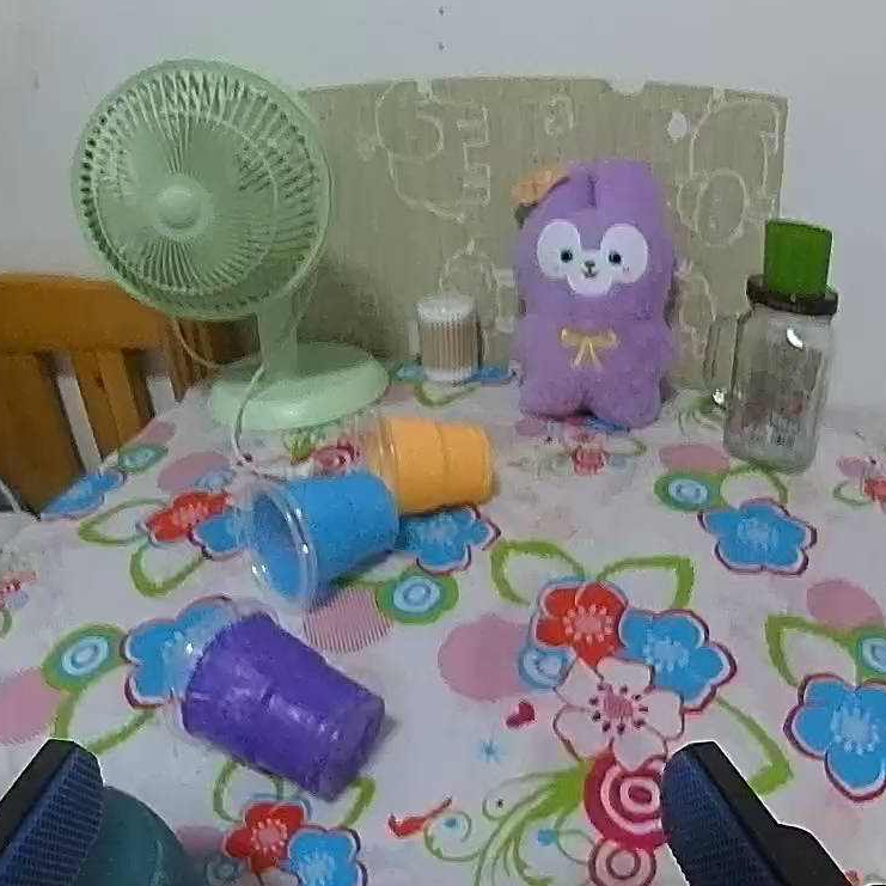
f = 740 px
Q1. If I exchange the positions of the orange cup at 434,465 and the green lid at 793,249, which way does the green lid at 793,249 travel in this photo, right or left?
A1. left

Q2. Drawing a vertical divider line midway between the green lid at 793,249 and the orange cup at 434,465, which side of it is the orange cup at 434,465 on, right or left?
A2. left

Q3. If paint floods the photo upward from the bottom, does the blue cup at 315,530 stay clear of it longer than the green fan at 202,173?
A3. no

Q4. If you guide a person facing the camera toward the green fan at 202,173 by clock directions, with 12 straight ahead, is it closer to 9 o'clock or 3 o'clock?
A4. 3 o'clock

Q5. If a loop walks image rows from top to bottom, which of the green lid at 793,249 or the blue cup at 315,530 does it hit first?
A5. the green lid

